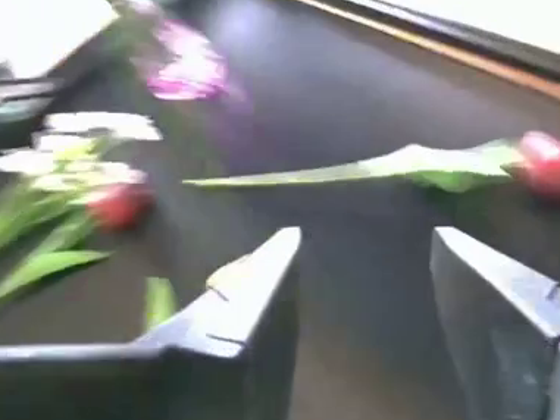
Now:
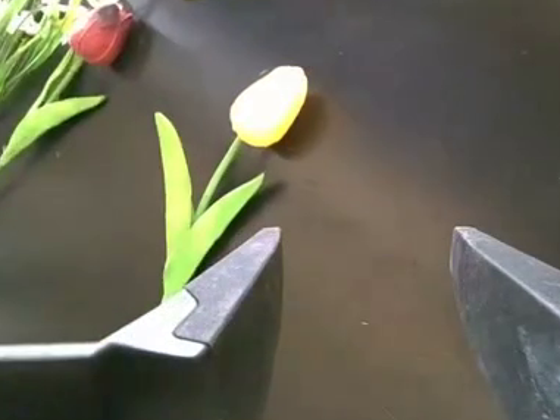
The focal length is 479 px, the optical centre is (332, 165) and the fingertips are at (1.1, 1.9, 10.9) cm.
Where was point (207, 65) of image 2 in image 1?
[204, 242]
